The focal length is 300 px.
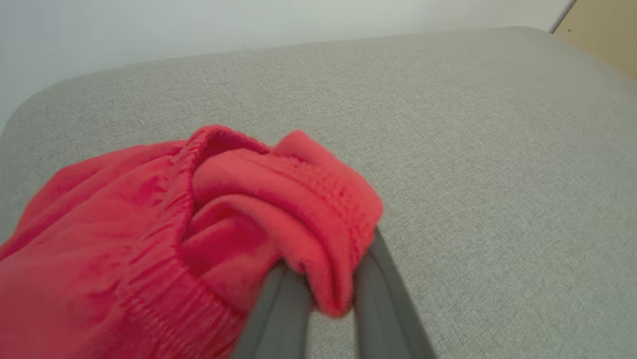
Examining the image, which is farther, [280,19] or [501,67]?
[280,19]

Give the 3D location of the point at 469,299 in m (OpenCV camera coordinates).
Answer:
(0.105, 0.082, 0.200)

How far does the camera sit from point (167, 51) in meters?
0.57

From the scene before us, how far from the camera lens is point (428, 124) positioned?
321 mm

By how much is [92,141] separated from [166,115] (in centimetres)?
6.3

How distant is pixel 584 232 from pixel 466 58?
29.5cm

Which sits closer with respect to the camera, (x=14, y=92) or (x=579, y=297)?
(x=579, y=297)

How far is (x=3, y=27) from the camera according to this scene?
441 mm

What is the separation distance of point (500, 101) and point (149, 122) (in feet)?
1.29

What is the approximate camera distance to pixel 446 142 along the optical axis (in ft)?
1.00

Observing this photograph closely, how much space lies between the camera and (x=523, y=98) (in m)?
0.40

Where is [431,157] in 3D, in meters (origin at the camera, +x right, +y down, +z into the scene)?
(0.108, -0.021, 0.287)

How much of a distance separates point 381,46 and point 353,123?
19.4 cm

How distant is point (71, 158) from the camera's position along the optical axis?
23.8cm

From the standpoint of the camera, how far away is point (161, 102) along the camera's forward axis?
0.29m

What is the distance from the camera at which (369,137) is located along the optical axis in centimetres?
29.0

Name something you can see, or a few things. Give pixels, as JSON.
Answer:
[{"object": "plain red garment", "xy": [130, 248]}]

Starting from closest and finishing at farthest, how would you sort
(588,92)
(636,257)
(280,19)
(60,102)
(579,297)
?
(579,297), (636,257), (60,102), (588,92), (280,19)
